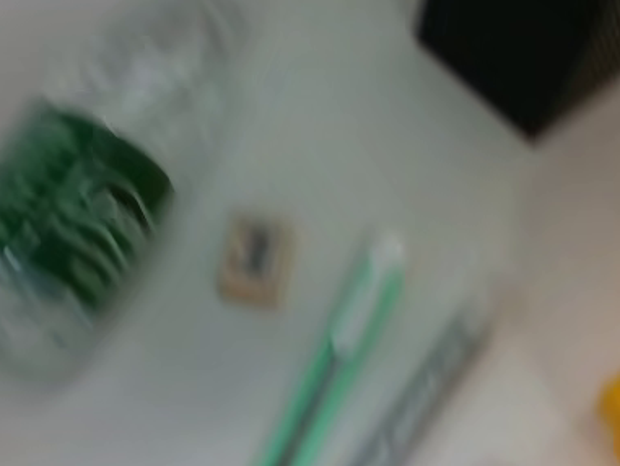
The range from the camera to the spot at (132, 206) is 32.8 centimeters.
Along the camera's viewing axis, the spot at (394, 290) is 35.8 centimeters out.
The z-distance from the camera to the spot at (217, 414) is 34.0 centimeters.
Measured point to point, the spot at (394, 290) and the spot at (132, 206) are 9.9 centimeters apart.
